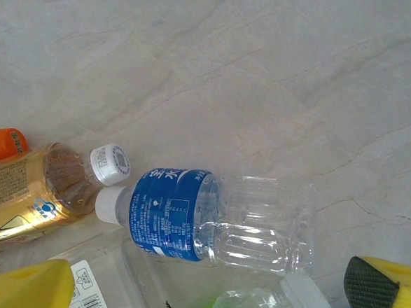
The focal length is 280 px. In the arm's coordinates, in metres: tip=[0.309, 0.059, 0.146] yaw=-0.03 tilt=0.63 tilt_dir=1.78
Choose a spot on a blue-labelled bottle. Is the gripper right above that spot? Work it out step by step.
Blue-labelled bottle: pixel (195, 224)
Going straight down, the gripper lands at: (229, 244)
Error right in the picture: about -0.021 m
Error up in the picture: about 0.012 m
Picture right, in the arm's axes = (cos(yaw), sin(yaw)) = (cos(-0.03), sin(-0.03)) = (1.000, -0.030)
Picture up, in the arm's axes = (-sin(yaw), cos(yaw)) = (0.030, 1.000)
Move = error right * picture right + error up * picture up = -0.021 * (1.000, -0.030) + 0.012 * (0.030, 1.000) = (-0.021, 0.013) m
New position = tip + move = (0.309, 0.059) + (-0.021, 0.013) = (0.288, 0.072) m
Length of the move = sqrt((-0.021)^2 + 0.013^2) = 0.025 m
Lined up (within 0.02 m)? 0.025 >= 0.02, so no
